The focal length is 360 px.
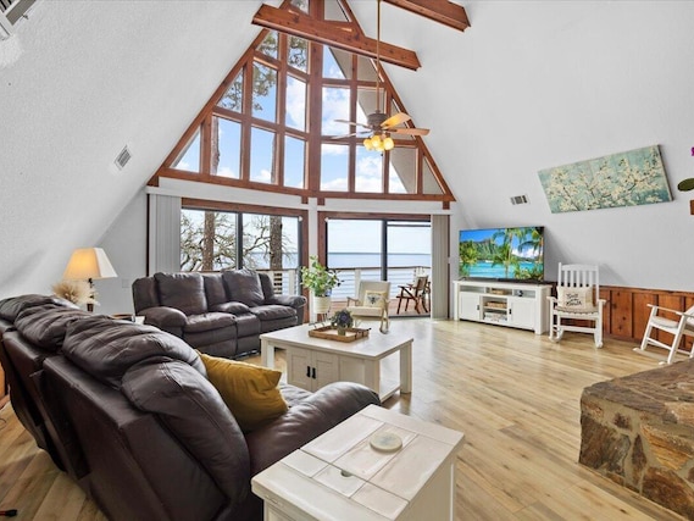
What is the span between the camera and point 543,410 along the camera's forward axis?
2685 millimetres

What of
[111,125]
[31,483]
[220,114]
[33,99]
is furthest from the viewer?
[220,114]

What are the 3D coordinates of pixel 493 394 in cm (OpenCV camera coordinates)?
(125, 114, 301)

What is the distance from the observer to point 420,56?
5.41 m

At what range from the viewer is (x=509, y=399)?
290 cm

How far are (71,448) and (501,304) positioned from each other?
228 inches

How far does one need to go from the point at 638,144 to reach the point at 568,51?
1.26 meters

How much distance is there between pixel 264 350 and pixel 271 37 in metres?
5.26

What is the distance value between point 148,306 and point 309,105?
4.38 meters

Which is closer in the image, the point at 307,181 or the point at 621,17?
the point at 621,17

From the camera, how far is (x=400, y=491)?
881 millimetres

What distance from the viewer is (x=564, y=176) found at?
474cm

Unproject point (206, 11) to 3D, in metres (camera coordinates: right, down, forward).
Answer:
(-1.17, -2.09, 3.05)

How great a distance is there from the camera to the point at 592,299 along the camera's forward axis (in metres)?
4.92

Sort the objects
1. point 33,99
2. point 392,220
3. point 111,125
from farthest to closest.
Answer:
point 392,220
point 111,125
point 33,99

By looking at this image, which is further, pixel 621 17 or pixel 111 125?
pixel 621 17

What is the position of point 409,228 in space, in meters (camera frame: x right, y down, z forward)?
(1.25, -0.63, 7.10)

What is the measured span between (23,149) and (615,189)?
17.9 feet

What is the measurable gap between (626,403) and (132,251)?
5445 millimetres

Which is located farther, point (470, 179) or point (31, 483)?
point (470, 179)

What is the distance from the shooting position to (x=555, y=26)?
3.65 m

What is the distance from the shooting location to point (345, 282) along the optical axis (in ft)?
22.9

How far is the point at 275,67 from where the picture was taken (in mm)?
6059
